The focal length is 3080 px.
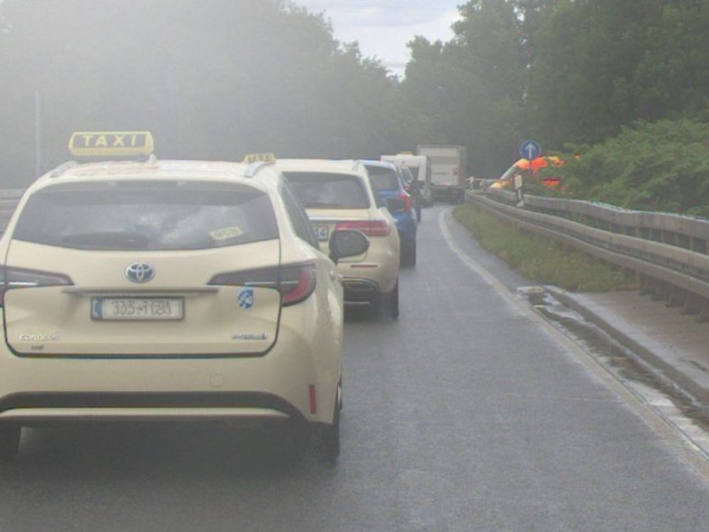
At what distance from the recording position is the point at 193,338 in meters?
13.5

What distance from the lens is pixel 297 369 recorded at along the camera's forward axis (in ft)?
44.3

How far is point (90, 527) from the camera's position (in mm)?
13436

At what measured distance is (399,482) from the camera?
13.8 meters

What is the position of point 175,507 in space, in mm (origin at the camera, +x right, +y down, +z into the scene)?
(-776, 1041, 13431)

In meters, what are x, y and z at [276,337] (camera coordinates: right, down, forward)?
(-0.34, 0.31, 13.51)

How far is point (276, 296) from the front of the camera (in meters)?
13.5

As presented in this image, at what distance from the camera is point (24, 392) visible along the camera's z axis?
44.3 ft

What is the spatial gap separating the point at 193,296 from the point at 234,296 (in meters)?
0.18

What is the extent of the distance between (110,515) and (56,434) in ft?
2.75

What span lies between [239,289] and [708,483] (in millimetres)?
2319

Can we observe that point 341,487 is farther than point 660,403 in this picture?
No

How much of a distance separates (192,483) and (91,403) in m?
0.69

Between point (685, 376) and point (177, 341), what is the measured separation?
756 cm

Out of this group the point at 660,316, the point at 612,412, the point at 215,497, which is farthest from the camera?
the point at 660,316

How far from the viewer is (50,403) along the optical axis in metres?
13.5

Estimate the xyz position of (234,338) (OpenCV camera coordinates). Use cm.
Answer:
(-52, 31, 1351)

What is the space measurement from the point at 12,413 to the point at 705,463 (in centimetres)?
335

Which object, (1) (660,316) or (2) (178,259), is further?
(1) (660,316)

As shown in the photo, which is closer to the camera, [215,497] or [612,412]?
[215,497]

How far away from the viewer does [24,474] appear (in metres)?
14.0

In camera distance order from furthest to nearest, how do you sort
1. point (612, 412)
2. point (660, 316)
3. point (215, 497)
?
point (660, 316) > point (612, 412) > point (215, 497)

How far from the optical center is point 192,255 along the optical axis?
13550mm
